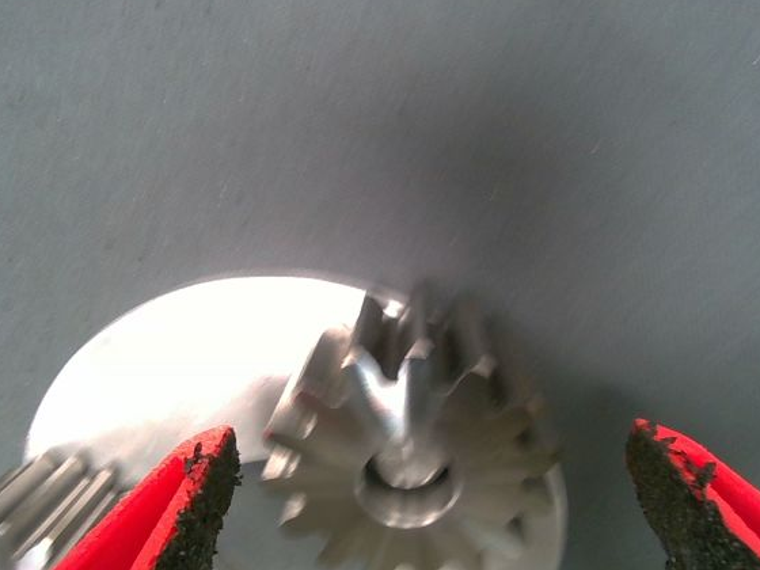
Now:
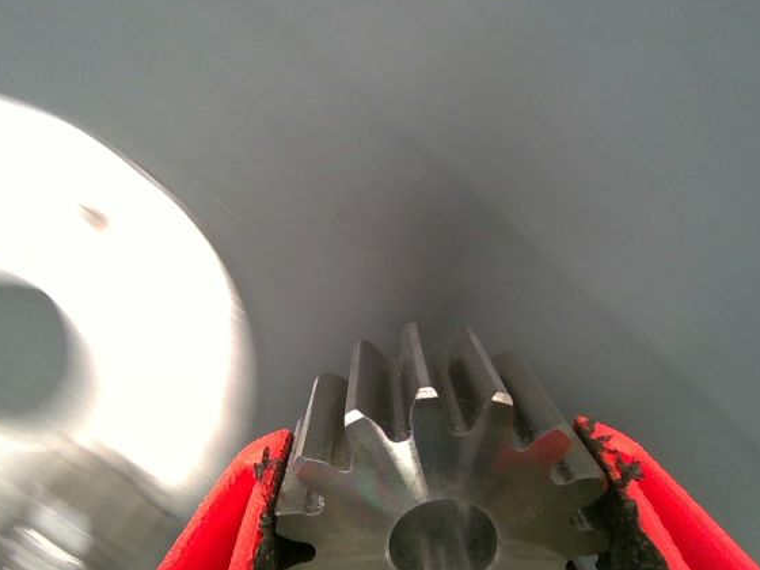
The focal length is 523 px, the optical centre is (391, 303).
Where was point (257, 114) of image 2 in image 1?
[612, 217]
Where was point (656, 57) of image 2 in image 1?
out of view
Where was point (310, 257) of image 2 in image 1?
[658, 387]
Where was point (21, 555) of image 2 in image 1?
out of view
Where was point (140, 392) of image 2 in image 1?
hidden
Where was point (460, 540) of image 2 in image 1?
moved
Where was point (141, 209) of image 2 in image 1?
hidden
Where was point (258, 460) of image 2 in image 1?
on the gripper
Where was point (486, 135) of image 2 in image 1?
out of view
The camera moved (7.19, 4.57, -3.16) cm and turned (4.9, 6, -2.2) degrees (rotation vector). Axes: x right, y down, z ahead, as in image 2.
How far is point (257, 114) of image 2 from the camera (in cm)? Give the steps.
Match in image 1: (612, 217)
Lens distortion: small
With the camera's turn undone = (612, 217) rotated by (-4.9, -6, 2.2) degrees = (550, 272)
Parallax in x = 550 - 257 = 293 px
Pixels from centre = 550 - 391 = 159 px
Depth = (focal length × move right - pixels from centre × move ahead) / parallax = (523 × 7.19 - 159 × (-3.16)) / 293 = (3760.37 - (-502.44)) / 293 = 4262.81 / 293 = 14.5 cm
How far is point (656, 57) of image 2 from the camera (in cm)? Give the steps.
Match in image 1: out of view, so can't triangulate
Depth ≈ 14.6 cm
